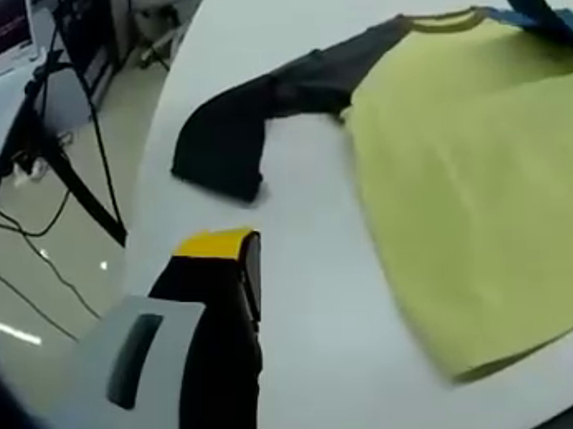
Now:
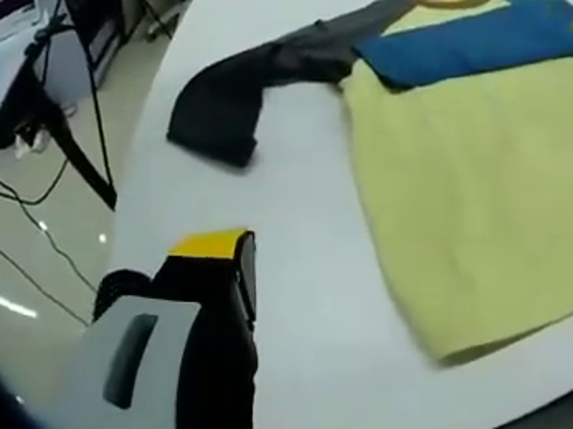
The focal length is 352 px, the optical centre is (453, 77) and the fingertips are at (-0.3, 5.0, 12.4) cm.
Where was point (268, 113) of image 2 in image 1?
[271, 146]
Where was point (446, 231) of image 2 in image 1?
[453, 254]
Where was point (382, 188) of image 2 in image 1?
[388, 216]
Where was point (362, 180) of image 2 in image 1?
[368, 209]
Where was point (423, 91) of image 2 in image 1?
[423, 117]
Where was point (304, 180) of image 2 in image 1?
[311, 212]
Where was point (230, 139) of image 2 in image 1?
[235, 174]
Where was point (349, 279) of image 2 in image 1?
[360, 304]
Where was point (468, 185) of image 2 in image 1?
[471, 208]
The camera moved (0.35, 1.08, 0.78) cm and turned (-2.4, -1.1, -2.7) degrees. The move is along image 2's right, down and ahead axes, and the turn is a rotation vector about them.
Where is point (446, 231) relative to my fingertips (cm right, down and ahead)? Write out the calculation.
Same point in image 1: (453, 254)
Lens distortion: too large to triangulate
Estimated depth ≈ 22.4 cm
Right of the camera ≈ -0.5 cm
Down from the camera ≈ 10.5 cm
From the fingertips = (right, down, depth) - fingertips = (-0.5, 10.5, 22.4) - (-0.3, 5.0, 12.4) = (-0.2, 5.5, 10.0) cm
Would closing now pinch that exact spot? no
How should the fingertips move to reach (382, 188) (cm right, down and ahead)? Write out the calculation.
Same point in image 1: (388, 216)
Lens distortion: small
With the camera's turn undone = (388, 216) rotated by (2.4, 1.1, 2.7) degrees = (390, 196)
Disparity in x = 390 - 382 = 8 px, too small to triangulate
Estimated depth ≈ 24.6 cm
Right of the camera ≈ -5.3 cm
Down from the camera ≈ 8.2 cm
From the fingertips = (right, down, depth) - fingertips = (-5.3, 8.2, 24.6) - (-0.3, 5.0, 12.4) = (-5.0, 3.2, 12.2) cm
Would closing now pinch that exact spot? no
